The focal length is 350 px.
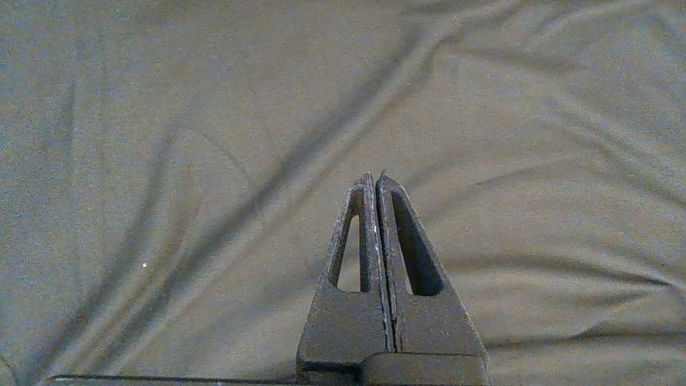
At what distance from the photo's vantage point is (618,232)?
0.253 meters

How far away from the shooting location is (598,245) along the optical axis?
248 mm

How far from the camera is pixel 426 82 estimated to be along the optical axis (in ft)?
0.710

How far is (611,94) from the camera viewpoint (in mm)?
257

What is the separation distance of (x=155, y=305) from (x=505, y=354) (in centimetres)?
22.8

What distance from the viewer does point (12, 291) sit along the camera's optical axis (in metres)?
0.172

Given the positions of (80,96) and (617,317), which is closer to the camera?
(80,96)

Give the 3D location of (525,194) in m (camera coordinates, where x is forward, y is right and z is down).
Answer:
(0.234, 0.123, -0.003)

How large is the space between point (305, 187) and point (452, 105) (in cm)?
10.7

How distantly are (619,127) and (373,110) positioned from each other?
7.72 inches

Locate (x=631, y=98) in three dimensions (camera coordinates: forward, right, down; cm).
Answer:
(26.3, 22.0, -7.7)

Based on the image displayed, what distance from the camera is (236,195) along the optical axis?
7.64 inches

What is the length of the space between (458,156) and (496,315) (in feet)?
0.370

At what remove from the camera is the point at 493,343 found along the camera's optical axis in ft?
0.788

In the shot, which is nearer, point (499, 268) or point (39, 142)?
point (39, 142)

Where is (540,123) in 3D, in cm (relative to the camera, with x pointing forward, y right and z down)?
(23.7, 13.5, -5.2)

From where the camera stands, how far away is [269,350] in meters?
0.207

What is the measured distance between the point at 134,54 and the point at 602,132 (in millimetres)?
308

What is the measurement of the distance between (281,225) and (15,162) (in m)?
0.133

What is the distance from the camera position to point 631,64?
26.4 centimetres
